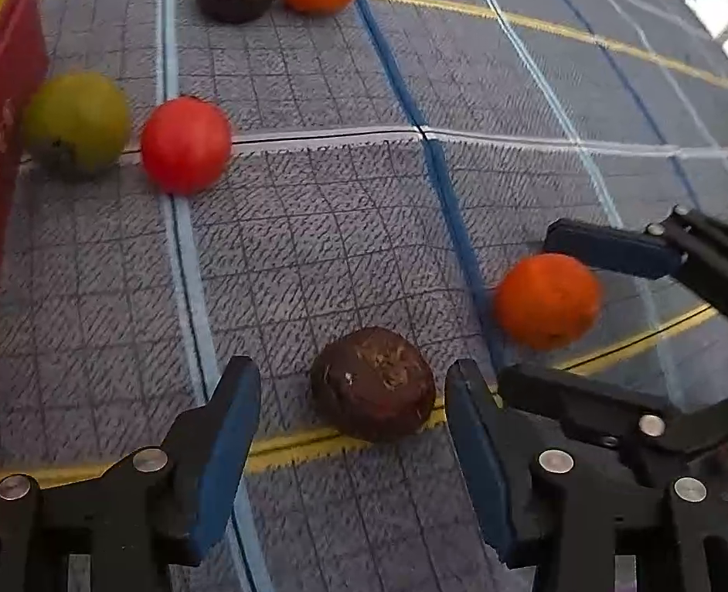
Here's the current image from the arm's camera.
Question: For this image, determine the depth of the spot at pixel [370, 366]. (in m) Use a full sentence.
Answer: In camera coordinates, the spot at pixel [370, 366] has a depth of 0.128 m.

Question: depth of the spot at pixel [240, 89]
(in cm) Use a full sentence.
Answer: The depth of the spot at pixel [240, 89] is 17.6 cm.

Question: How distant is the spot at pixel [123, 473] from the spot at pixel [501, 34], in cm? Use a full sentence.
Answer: The real-world distance between the spot at pixel [501, 34] and the spot at pixel [123, 473] is approximately 29.7 cm.

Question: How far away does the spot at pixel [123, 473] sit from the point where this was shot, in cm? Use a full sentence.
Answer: The camera sees the spot at pixel [123, 473] at a depth of 7.3 cm.

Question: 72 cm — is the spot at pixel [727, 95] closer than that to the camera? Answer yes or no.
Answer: yes

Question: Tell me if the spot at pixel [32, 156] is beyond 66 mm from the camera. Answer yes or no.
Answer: yes

